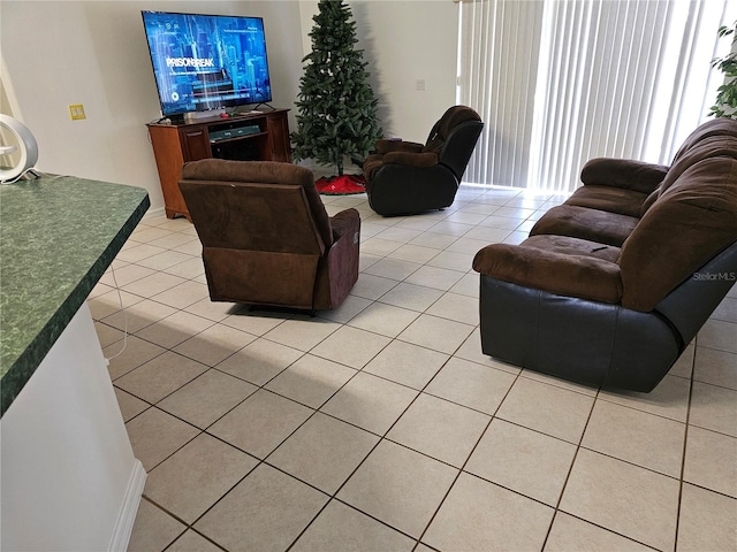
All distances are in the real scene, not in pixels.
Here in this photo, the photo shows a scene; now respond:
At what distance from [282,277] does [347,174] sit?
3658 mm

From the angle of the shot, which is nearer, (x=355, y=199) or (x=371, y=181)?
(x=371, y=181)

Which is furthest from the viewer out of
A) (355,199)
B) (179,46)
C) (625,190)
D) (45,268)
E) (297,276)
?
(355,199)

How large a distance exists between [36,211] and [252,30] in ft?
14.3

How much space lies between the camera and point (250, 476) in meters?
1.70

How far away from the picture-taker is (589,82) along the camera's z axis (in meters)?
4.47

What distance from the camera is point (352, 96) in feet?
17.3

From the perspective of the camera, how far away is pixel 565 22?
4410 mm

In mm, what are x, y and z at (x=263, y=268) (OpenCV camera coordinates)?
(-582, -41, 2652)

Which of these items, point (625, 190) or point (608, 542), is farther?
point (625, 190)

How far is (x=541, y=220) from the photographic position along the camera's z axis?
2.84 metres

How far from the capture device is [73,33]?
397 cm

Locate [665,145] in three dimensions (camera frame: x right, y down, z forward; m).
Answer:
(2.65, -1.17, 4.29)

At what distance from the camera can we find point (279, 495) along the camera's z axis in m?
1.63

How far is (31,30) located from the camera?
3723 millimetres

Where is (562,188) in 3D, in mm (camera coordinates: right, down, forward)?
(2015, -915, 4984)

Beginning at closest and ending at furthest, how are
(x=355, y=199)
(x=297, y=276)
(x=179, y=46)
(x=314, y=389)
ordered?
(x=314, y=389) < (x=297, y=276) < (x=179, y=46) < (x=355, y=199)

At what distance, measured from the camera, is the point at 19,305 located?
87 cm

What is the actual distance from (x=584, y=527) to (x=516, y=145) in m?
4.28

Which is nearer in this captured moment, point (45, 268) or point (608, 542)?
point (45, 268)

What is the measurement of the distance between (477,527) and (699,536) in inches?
25.5

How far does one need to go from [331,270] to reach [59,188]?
1311 millimetres

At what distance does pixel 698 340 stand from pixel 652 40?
9.78 feet
